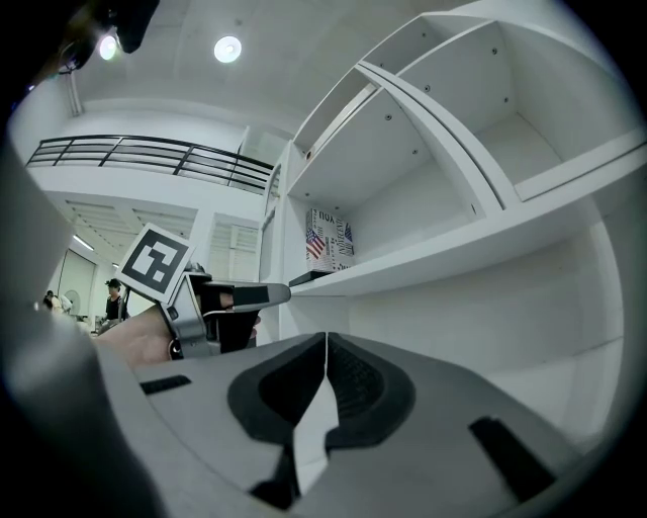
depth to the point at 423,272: 20 cm
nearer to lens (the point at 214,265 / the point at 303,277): the point at 303,277
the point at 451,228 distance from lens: 29 cm
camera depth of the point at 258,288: 17 cm
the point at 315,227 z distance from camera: 46 cm
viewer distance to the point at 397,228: 40 cm
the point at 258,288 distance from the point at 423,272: 23 cm
